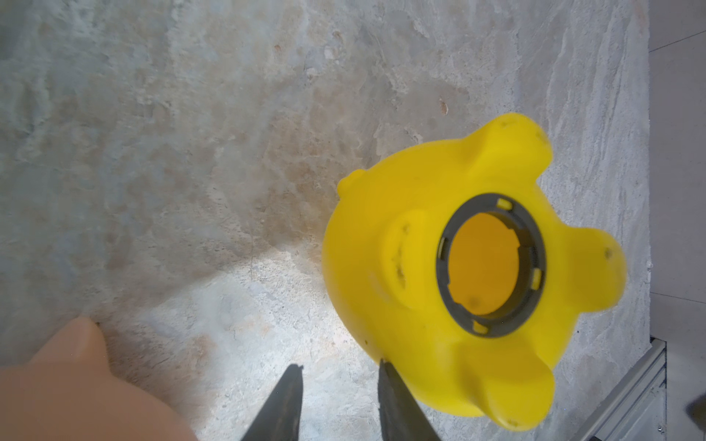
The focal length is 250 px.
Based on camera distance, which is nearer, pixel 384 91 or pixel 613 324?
pixel 384 91

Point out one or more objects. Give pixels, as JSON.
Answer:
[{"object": "dark ring", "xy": [493, 326]}]

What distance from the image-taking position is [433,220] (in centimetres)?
9.0

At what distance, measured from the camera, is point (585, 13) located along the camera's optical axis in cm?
23.7

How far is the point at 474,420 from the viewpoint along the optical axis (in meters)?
0.229

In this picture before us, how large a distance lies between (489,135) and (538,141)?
0.023m

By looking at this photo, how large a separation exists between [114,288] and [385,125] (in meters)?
0.169

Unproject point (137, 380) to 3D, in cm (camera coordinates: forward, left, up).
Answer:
(12.2, 10.1, -6.9)

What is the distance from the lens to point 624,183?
0.303 metres

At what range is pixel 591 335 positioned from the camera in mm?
303

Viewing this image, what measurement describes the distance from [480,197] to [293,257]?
10.0 centimetres

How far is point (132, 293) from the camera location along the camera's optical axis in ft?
0.386

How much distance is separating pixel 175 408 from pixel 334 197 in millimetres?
137

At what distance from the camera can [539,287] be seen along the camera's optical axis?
0.327ft

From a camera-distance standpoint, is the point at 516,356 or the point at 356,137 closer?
the point at 516,356

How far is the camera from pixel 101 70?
10.6 centimetres

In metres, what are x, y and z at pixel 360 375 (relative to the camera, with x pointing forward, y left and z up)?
(0.172, -0.013, -0.093)

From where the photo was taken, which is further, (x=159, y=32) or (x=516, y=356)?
(x=159, y=32)
